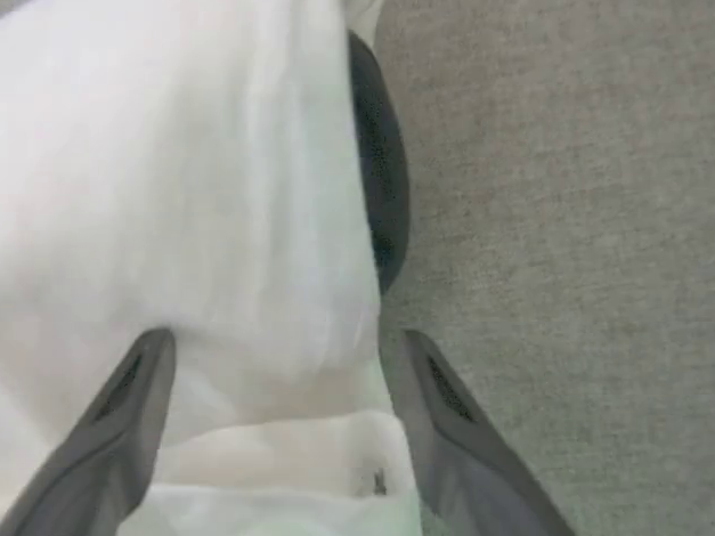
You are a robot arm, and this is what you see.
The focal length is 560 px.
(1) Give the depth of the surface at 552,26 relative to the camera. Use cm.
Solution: 13.8 centimetres.
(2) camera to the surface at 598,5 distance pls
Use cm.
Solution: 13.8 centimetres.
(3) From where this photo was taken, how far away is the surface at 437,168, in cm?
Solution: 13.5 centimetres.
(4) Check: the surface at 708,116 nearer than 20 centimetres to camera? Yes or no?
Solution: Yes.
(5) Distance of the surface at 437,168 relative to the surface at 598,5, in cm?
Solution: 5.3 centimetres.
